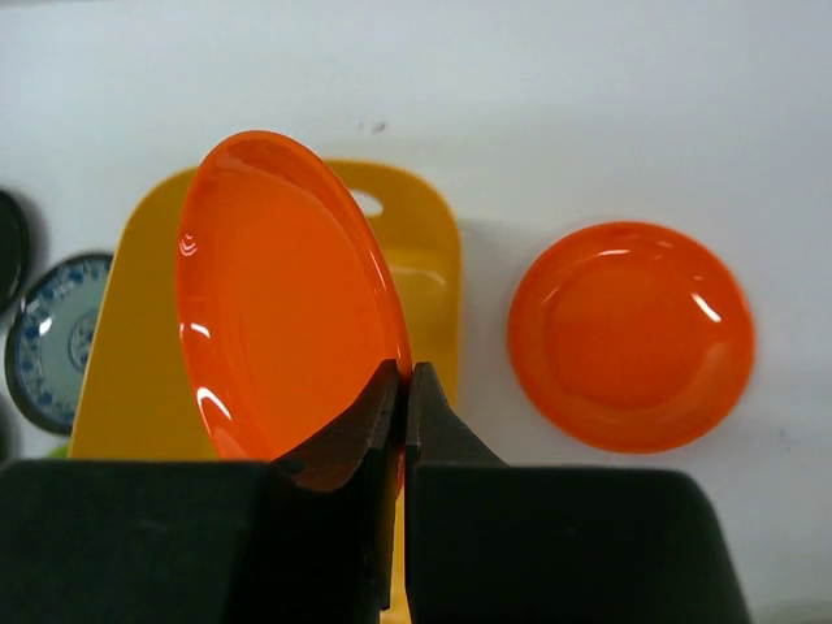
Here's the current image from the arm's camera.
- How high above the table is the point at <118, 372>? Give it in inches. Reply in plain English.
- It's 3.9 inches up.
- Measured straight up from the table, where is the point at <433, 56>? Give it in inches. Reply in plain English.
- Its height is 0.0 inches.
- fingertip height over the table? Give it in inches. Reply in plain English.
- The tips are 8.4 inches up.
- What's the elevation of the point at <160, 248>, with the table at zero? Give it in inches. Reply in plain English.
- It's 3.5 inches up.
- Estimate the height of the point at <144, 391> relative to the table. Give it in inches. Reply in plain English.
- It's 3.0 inches up.
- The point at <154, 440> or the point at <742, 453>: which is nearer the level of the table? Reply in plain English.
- The point at <742, 453> is lower.
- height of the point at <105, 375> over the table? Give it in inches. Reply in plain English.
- Its height is 4.2 inches.
